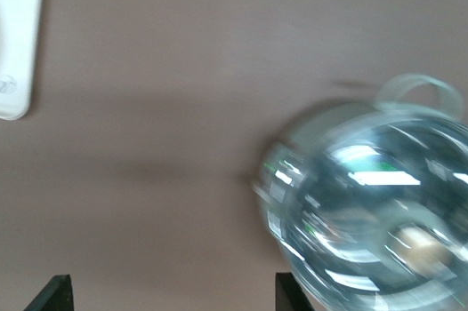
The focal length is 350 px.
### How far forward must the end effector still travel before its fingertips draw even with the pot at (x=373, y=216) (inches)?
7.3 in

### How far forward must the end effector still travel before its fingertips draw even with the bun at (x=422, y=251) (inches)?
5.8 in

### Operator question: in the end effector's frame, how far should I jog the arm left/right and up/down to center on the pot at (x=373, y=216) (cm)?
19.4 cm right, then 2.6 cm down

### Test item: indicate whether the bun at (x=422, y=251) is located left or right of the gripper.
Right

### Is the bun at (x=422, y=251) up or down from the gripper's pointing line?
Down

